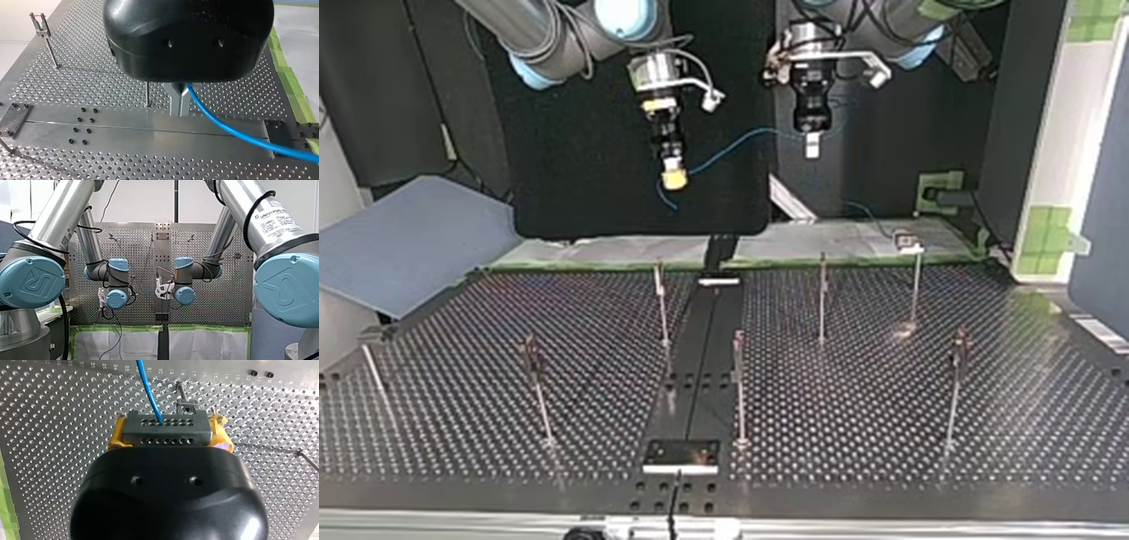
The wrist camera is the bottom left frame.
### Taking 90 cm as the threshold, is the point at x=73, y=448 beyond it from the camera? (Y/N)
N

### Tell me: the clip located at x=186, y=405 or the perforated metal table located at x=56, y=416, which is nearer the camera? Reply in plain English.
The nearer to the camera, of the clip located at x=186, y=405 and the perforated metal table located at x=56, y=416, is the clip.

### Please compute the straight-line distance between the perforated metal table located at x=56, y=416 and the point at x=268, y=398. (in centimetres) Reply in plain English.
The real-world distance between the perforated metal table located at x=56, y=416 and the point at x=268, y=398 is approximately 41.5 cm.

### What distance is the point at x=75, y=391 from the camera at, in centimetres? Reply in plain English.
The camera is separated from the point at x=75, y=391 by 42.5 cm.

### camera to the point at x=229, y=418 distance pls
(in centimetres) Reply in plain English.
Along the camera's viewing axis, the point at x=229, y=418 is 45.2 cm out.

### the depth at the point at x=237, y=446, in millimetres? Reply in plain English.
In camera coordinates, the point at x=237, y=446 has a depth of 485 mm.

